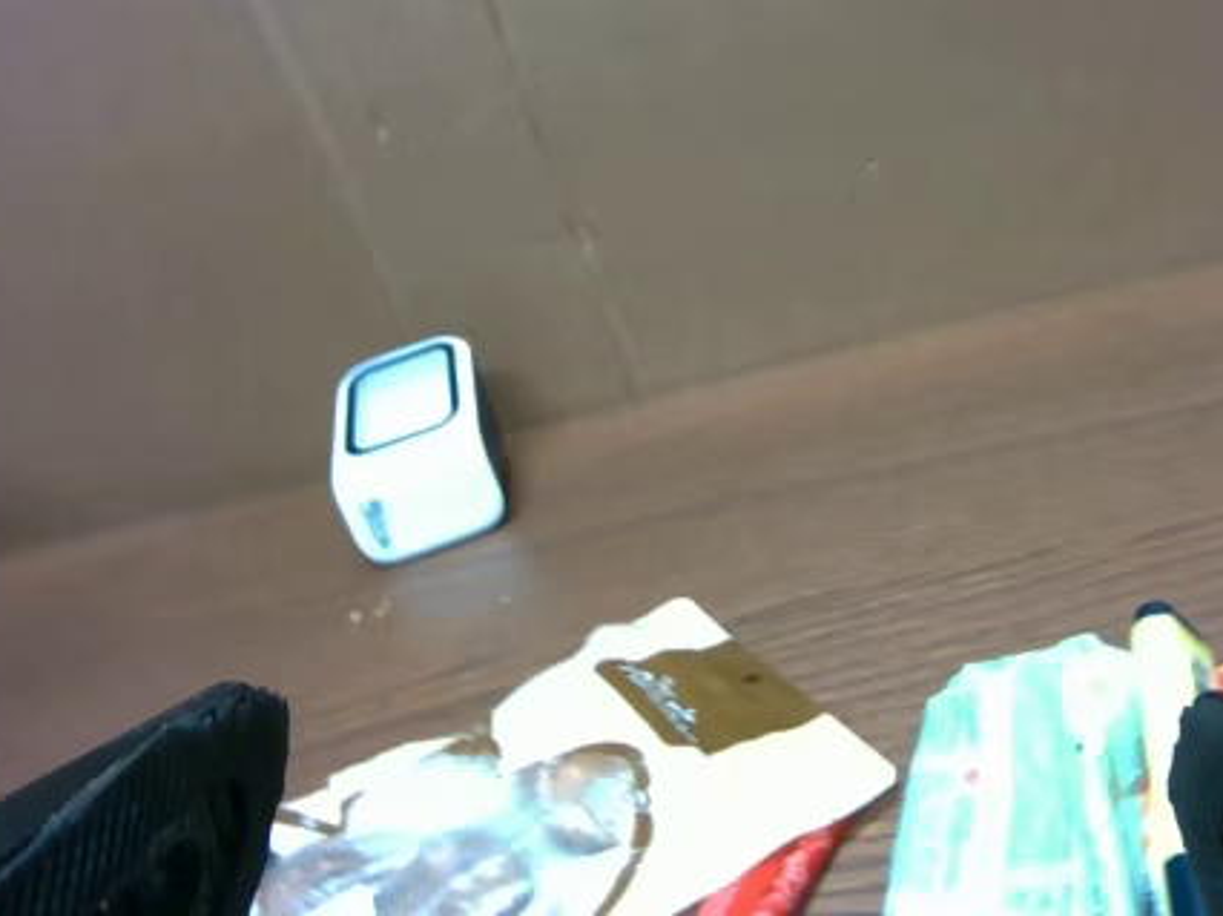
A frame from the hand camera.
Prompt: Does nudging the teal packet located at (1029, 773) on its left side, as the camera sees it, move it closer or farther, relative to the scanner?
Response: Farther.

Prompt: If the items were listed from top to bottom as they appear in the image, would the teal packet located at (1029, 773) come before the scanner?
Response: No.

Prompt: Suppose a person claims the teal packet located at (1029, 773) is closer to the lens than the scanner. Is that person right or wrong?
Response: Right.

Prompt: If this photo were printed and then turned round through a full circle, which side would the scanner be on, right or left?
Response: Left.

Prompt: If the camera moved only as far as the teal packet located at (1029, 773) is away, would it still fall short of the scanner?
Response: Yes.

